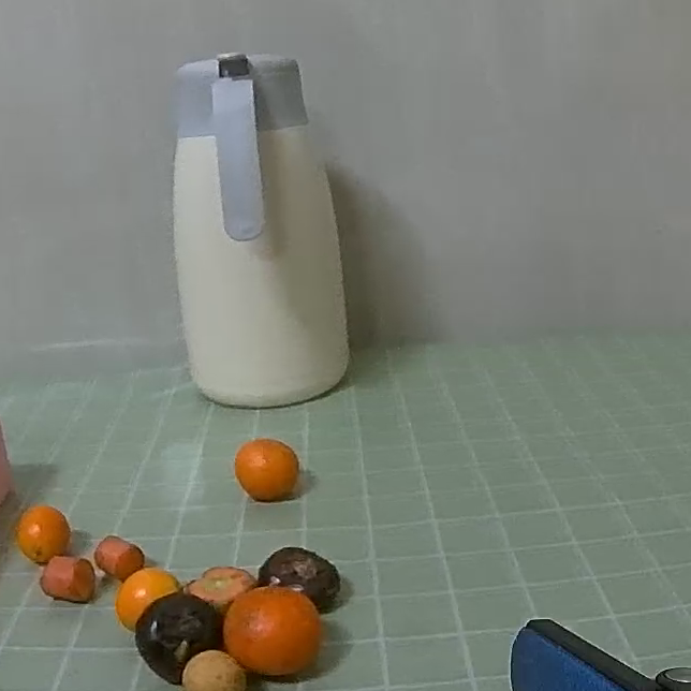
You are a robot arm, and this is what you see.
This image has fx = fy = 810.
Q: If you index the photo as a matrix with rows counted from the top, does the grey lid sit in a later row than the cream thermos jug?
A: no
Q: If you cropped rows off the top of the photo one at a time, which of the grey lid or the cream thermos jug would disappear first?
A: the grey lid
